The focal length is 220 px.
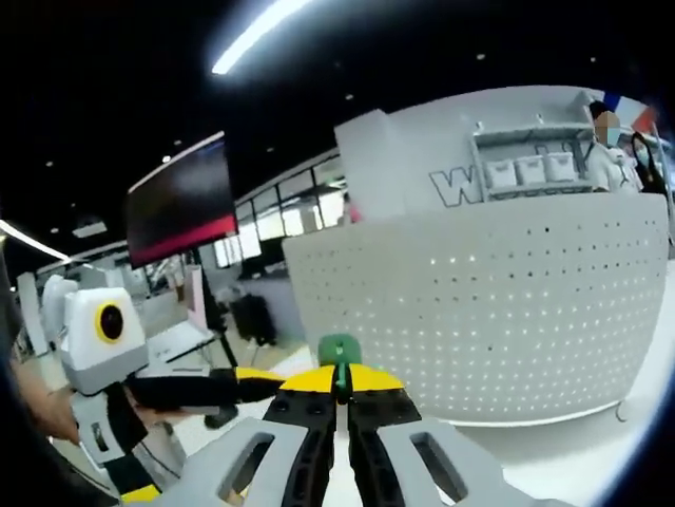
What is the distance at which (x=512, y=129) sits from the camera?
1.313m

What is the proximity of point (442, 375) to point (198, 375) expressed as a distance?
1.058ft

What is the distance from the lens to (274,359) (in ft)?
7.255

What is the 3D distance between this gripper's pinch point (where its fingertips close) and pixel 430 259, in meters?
0.182

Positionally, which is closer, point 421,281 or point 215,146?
point 421,281

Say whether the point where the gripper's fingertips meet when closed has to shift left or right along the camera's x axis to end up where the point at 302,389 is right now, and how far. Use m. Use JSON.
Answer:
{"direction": "left", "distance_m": 0.027}

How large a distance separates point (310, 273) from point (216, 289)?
5067mm

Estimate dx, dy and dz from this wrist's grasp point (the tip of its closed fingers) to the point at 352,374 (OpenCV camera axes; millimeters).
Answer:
(-6, -3, -33)

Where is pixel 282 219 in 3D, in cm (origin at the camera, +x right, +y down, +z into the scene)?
(-125.1, -88.7, 453.4)

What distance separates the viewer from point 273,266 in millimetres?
2865

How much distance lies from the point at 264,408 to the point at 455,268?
0.508 m

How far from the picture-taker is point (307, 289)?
1.327ft

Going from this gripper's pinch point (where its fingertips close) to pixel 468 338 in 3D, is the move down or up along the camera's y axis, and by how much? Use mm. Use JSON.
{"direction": "down", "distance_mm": 50}

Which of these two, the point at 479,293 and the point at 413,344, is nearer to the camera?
the point at 479,293

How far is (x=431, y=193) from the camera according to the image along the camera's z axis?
96.99 inches

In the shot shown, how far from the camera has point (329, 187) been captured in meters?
3.775

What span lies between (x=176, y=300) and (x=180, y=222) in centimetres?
385.5

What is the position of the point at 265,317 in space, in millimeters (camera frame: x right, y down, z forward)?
(-920, 675, 2529)

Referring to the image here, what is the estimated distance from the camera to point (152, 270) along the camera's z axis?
3.187 metres

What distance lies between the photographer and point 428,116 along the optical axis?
2.206 meters

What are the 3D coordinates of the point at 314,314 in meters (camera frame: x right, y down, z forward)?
(-0.050, 0.099, 0.408)

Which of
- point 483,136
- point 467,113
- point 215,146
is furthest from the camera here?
point 467,113

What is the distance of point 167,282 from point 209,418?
4.247m

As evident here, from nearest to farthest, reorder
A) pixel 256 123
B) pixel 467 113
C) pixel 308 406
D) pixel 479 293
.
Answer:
1. pixel 308 406
2. pixel 479 293
3. pixel 467 113
4. pixel 256 123

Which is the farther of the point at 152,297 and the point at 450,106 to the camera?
the point at 152,297

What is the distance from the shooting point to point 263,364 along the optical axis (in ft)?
6.998

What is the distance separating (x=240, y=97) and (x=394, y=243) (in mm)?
2533
